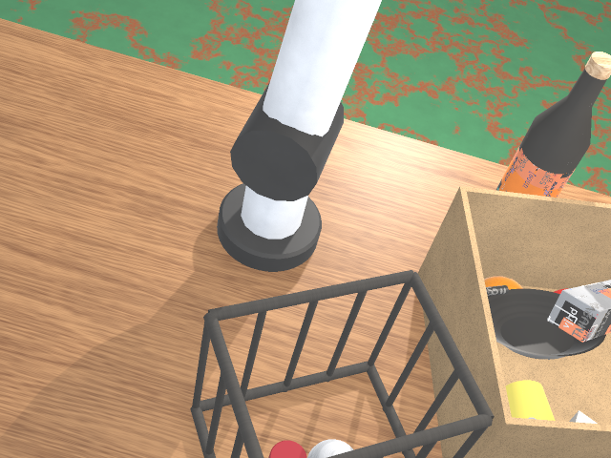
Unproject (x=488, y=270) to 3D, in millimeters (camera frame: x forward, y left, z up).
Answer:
(1017, -241, -55)

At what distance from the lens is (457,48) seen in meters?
2.567

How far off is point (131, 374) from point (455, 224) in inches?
16.05

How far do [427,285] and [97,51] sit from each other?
631mm

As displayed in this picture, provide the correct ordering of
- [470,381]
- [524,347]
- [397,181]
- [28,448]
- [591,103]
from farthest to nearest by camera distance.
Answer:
[397,181], [591,103], [524,347], [28,448], [470,381]

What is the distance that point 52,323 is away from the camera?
883 millimetres

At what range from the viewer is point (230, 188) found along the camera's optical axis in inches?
42.00

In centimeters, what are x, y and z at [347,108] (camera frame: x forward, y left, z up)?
(226.7, -12.5, 35.4)

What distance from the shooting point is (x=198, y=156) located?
1.094m

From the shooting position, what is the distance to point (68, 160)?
104.6 cm

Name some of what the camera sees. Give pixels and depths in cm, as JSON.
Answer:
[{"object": "bottle", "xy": [558, 136], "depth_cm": 94.6}]

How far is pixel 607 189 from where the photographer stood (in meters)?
2.243

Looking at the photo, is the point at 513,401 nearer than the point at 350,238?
Yes

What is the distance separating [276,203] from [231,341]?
17.1 centimetres

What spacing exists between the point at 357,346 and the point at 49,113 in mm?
550

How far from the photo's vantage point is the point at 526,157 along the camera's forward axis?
38.93 inches

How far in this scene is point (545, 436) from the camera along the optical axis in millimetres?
730

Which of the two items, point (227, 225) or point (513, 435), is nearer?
point (513, 435)
